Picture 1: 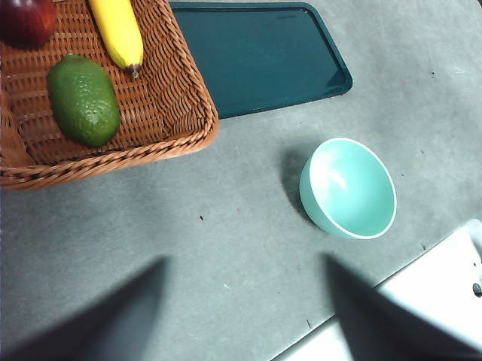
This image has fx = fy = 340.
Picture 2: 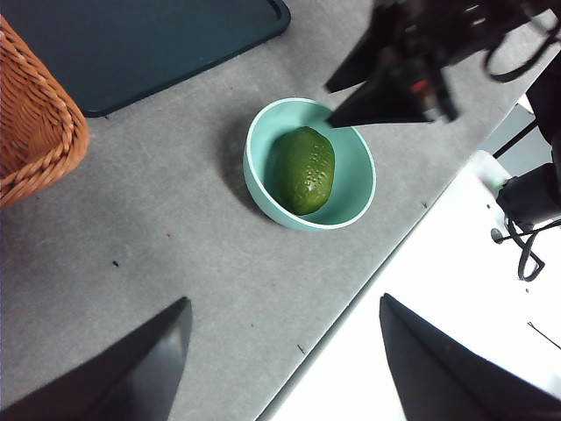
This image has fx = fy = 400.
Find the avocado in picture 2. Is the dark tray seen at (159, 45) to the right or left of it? left
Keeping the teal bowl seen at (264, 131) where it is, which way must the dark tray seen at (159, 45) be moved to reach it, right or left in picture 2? right
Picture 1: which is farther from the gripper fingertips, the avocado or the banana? banana
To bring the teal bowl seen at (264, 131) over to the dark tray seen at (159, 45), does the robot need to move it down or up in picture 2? up
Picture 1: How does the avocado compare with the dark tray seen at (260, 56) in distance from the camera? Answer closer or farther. closer
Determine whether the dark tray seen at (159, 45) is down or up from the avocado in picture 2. up
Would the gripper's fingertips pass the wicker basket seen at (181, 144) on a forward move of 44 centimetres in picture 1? yes
